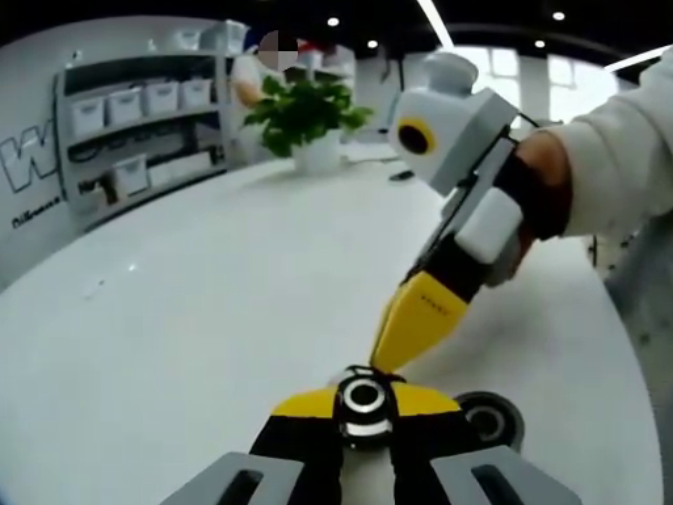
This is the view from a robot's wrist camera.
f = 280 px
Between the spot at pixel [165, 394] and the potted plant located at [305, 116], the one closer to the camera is the spot at pixel [165, 394].
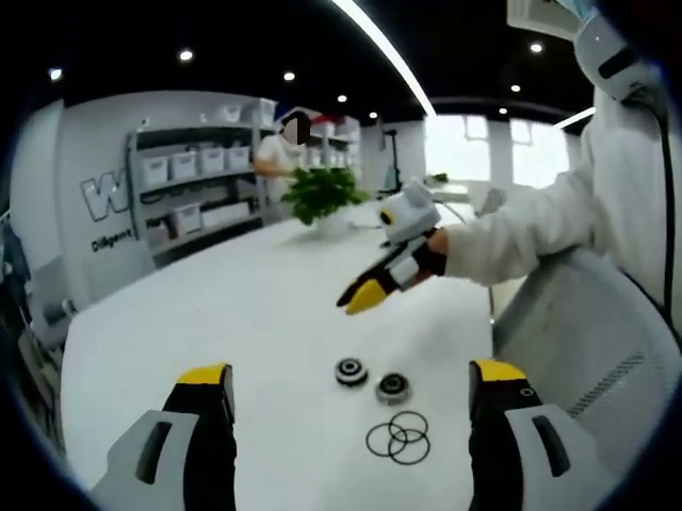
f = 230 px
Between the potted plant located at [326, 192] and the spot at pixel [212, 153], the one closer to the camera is the potted plant located at [326, 192].
